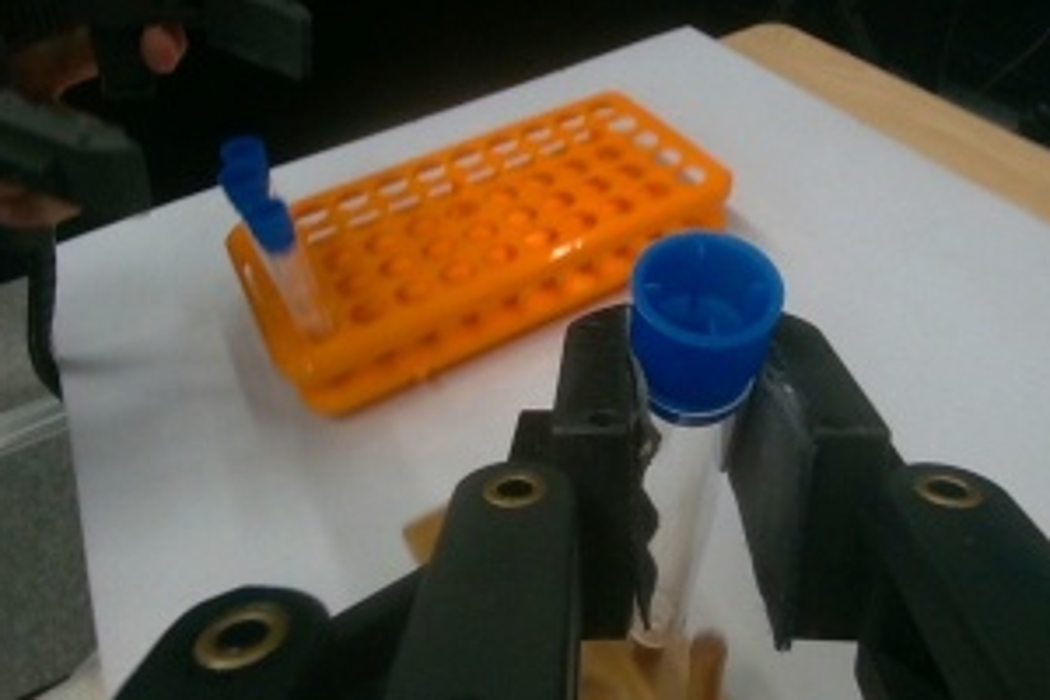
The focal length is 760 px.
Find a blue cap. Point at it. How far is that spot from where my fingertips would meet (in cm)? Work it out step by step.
Where the fingertips would meet: pixel (671, 376), depth: about 11.2 cm
Blue cap: pixel (708, 281), depth: about 8.1 cm
Forward = object depth - fingertip depth = 8.1 - 11.2 = -3.1 cm
Right of the fingertips: about 0.1 cm
Down from the fingertips: about -1.2 cm
Total distance = sqrt(forward^2 + right^2 + down^2) = sqrt((-3.1)^2 + 0.1^2 + (-1.2)^2) = 3.3 cm
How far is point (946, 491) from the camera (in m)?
0.071
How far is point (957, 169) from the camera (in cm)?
50.4
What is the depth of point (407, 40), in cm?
110.5
